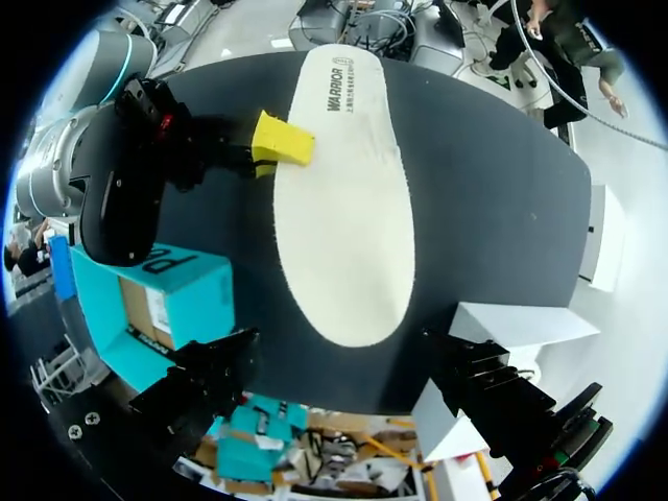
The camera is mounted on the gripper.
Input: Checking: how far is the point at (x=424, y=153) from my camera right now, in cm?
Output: I'd estimate 28 centimeters.
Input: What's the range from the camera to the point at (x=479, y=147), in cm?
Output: Around 27 centimeters.
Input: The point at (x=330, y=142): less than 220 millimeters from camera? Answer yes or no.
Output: yes
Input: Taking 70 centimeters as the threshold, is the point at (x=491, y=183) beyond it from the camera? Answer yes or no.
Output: no
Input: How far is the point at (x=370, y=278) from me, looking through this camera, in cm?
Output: 13 centimeters from the camera.
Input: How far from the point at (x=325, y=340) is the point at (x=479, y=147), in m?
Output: That's roughly 0.41 meters.
